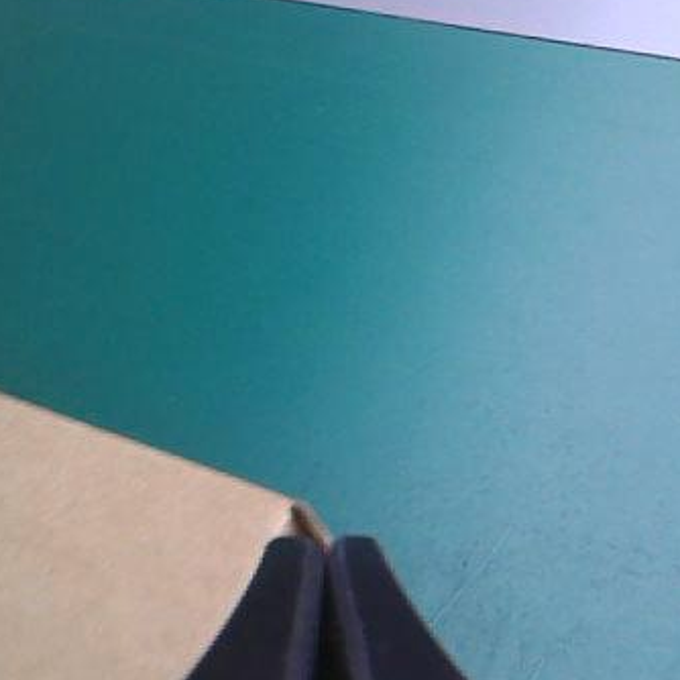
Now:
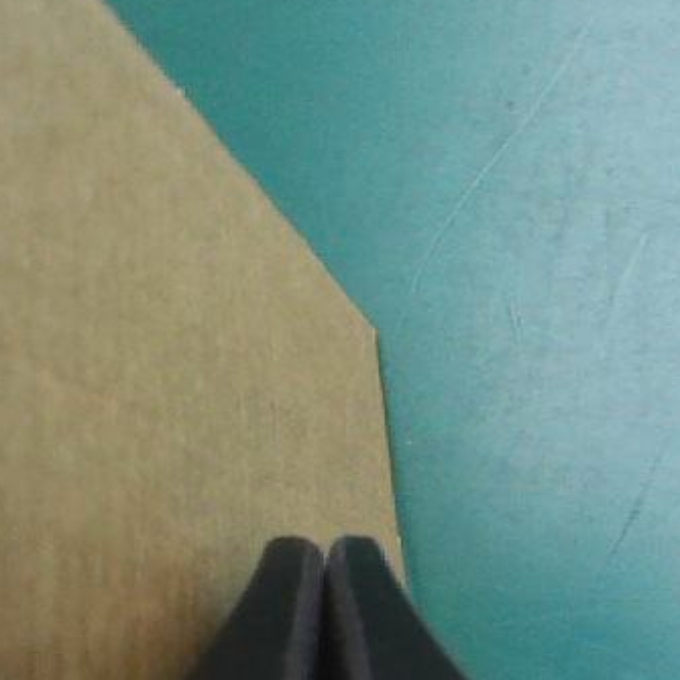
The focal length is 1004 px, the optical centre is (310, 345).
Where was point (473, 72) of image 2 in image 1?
[443, 543]
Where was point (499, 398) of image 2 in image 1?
out of view
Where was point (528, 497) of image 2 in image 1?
out of view
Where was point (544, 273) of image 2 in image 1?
[482, 678]
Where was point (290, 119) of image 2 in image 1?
hidden
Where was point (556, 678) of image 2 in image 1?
out of view
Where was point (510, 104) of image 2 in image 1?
[464, 567]
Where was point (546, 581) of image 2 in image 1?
out of view
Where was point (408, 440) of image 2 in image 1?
out of view
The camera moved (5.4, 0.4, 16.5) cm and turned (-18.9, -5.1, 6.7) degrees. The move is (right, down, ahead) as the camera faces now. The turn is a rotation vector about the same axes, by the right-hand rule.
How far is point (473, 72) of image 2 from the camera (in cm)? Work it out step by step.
Same point in image 1: (443, 543)
Lens distortion: small
With the camera's turn undone = (443, 543) rotated by (18.9, 5.1, -6.7) degrees = (537, 187)
Disparity in y = 187 - 72 = 115 px
Pixels from centre = 187 - 345 = -158 px
Depth = (focal length * move down - pixels from centre * move ahead) / disparity = (1004 * 0.4 - (-158) * 16.5) / 115 = (401.6 - (-2607)) / 115 = 3008.6 / 115 = 26.2 cm
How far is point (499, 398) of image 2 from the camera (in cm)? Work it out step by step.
Same point in image 1: out of view, so can't triangulate
Estimated depth ~ 24.3 cm
